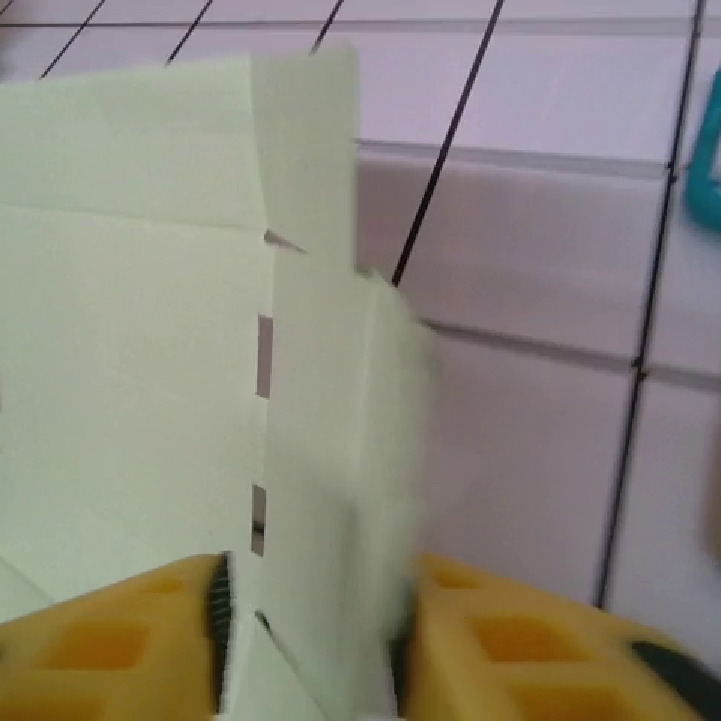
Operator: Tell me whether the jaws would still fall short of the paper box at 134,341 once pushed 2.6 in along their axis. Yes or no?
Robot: Yes
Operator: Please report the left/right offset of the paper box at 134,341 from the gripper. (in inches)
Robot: 2.0 in left
